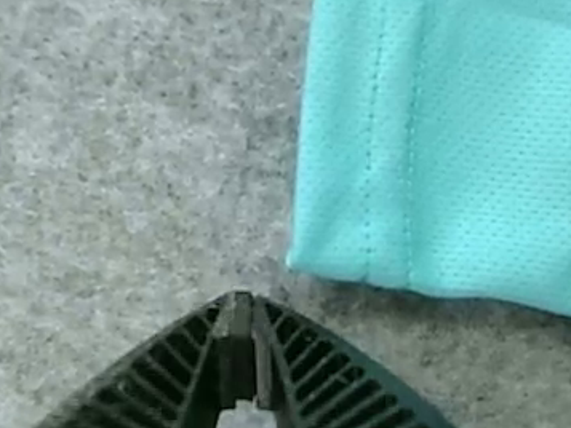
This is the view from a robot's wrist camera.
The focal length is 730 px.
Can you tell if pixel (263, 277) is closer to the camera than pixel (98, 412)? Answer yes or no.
no

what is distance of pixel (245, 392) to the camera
4.5 in

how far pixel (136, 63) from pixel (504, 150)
2.6 in

